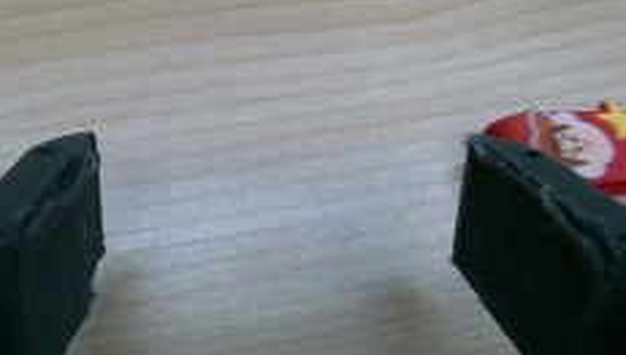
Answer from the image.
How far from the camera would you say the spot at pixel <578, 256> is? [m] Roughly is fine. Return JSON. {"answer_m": 0.07}
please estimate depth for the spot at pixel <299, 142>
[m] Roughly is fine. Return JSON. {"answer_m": 0.13}
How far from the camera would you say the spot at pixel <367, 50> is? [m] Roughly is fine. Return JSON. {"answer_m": 0.15}
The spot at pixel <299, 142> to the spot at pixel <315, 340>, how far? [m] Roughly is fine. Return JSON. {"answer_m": 0.04}
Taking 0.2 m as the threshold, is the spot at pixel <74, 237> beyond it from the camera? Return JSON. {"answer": false}
